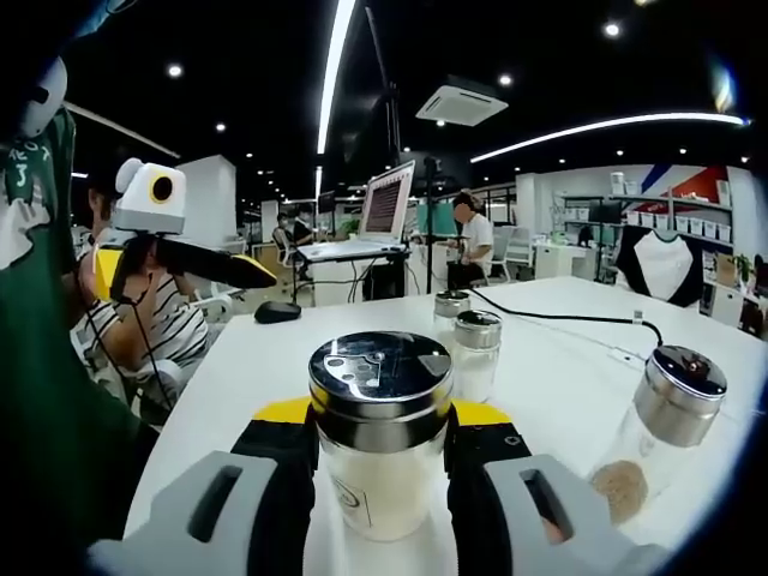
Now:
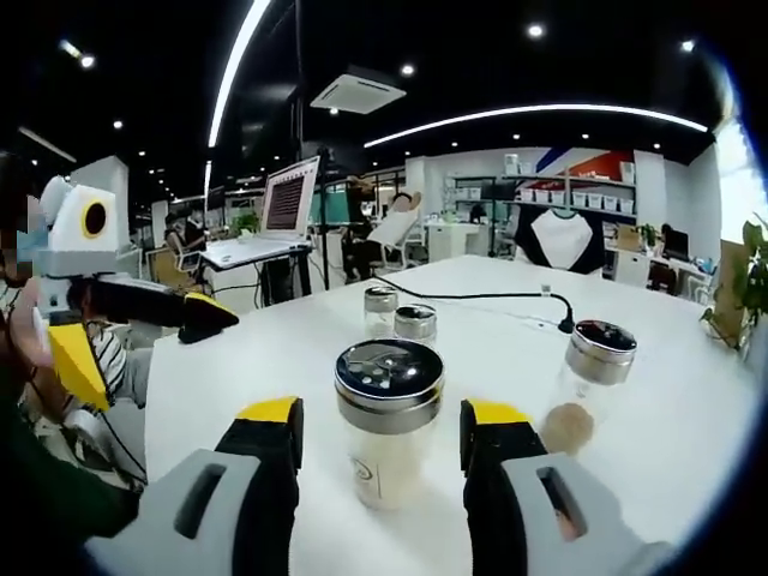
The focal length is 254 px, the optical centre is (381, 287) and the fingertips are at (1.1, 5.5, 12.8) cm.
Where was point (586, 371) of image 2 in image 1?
[655, 420]
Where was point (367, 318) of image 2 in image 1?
[437, 322]
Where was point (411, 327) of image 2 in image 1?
[470, 333]
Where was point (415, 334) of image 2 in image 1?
[474, 342]
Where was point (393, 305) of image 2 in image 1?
[461, 310]
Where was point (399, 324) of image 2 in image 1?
[458, 329]
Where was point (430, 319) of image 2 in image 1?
[492, 327]
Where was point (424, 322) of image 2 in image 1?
[485, 329]
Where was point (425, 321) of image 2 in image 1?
[487, 328]
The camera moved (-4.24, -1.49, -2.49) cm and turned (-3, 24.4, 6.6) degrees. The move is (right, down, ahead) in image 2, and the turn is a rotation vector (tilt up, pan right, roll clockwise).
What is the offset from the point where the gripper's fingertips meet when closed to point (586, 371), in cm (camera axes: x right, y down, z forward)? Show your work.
Match in image 1: (655, 420)
Lens distortion: too large to triangulate
Estimated depth ≈ 11.4 cm
Right of the camera ≈ 12.9 cm
Down from the camera ≈ 5.4 cm
From the fingertips = (right, down, depth) − fingertips = (12.9, 5.4, 11.4) − (1.1, 5.5, 12.8) = (11.8, -0.1, -1.4) cm
Would the fingertips close on that exact spot? no
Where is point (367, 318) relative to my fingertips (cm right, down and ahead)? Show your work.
Match in image 1: (437, 322)
Lens distortion: small
Corrected for the turn = (437, 322) rotated by (3, -24.4, -6.6) degrees = (330, 308)
Disparity in x = 330 − 367 = -37 px
Pixels from centre = 330 − 381 = -51 px
Depth = (focal length × move right − pixels from centre × move ahead) ÷ disparity = (254 × (-4.24) − (-51) × (-2.49)) ÷ (-37) = (-1076.96 − 126.99) ÷ (-37) = -1203.95 ÷ (-37) = 32.5 cm
Right of the camera = (x − centre x) × depth ÷ focal length = (367 − 381) × 32.5 ÷ 254 = -1.8 cm
Down from the camera = (y − centre y) × depth ÷ focal length = (318 − 287) × 32.5 ÷ 254 = 4.0 cm
From the fingertips = (right, down, depth) − fingertips = (-1.8, 4.0, 32.5) − (1.1, 5.5, 12.8) = (-2.9, -1.5, 19.7) cm
Would the fingertips close on that exact spot? no
